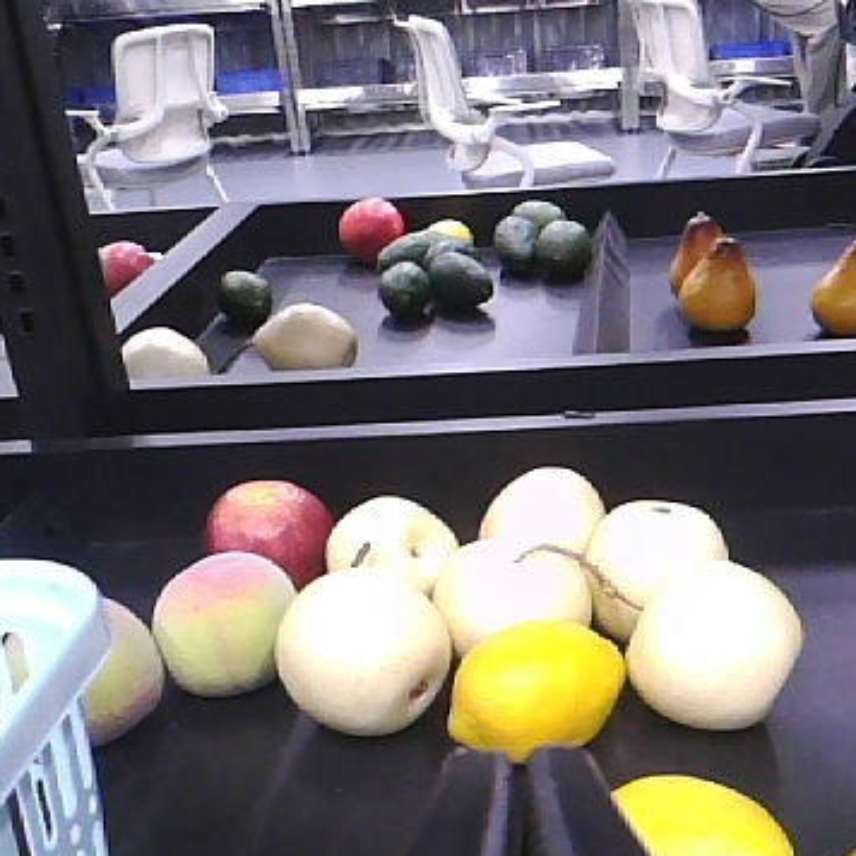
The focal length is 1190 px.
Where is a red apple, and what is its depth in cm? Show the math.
Location: (373, 222)
Endpoints: (345, 249), (392, 205)
Span in the image = sqrt((392 - 345)^2 + (249 - 205)^2) = 64 px
True span ≈ 8.1 cm
Depth = focal length * true span / span in the image = 1190 * 8.1 / 64 = 150.6 cm
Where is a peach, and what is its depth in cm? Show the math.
Location: (217, 611)
Endpoints: (201, 696), (237, 551)
Span in the image = sqrt((237 - 201)^2 + (696 - 551)^2) = 149 px
True span ≈ 8.0 cm
Depth = focal length * true span / span in the image = 1190 * 8.0 / 149 = 63.9 cm
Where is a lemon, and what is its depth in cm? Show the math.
Location: (539, 684)
Endpoints: (453, 691), (619, 691)
Span in the image = 619 - 453 = 166 px
True span ≈ 7.8 cm
Depth = focal length * true span / span in the image = 1190 * 7.8 / 166 = 55.9 cm
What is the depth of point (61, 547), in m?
0.821
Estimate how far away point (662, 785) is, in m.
0.461
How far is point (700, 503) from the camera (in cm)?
80.6
